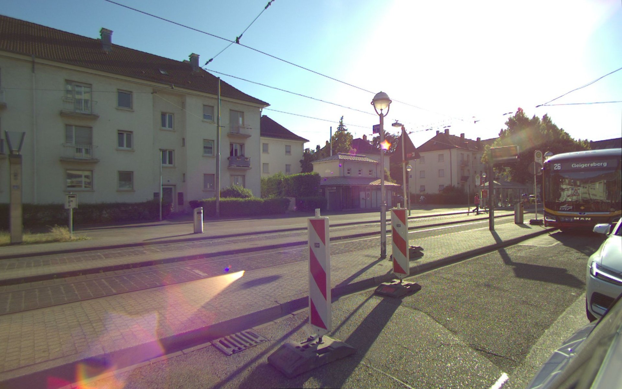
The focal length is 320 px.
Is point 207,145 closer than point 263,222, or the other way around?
point 263,222

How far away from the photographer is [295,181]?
32.6 meters

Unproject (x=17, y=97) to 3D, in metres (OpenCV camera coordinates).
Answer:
(-17.80, -5.51, 19.77)

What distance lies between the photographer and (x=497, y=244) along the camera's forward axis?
9.30m

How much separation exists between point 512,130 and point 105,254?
56008 mm

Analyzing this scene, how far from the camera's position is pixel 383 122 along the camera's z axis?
7.53 m

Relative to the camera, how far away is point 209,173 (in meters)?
28.1

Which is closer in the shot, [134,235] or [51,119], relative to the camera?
[134,235]

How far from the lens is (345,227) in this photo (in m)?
15.9

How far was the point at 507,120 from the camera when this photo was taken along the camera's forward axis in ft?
172

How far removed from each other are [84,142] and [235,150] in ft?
47.2

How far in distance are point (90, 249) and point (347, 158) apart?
2882cm

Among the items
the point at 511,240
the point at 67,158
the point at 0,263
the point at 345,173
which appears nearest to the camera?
the point at 0,263

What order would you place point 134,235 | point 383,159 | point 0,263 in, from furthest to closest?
point 134,235, point 0,263, point 383,159

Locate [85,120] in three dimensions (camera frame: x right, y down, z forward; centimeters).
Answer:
(-1517, -465, 2204)

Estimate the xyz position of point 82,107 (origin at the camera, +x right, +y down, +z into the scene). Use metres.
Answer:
(-15.31, -5.48, 21.94)

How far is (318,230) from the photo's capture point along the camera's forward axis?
14361mm

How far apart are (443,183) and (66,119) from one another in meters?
59.1

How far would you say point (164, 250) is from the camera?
9.75 m

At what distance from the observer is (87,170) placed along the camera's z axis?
22234mm

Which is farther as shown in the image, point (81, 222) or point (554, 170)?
point (81, 222)

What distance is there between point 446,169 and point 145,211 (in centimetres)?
5438

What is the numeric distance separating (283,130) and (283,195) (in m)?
20.2
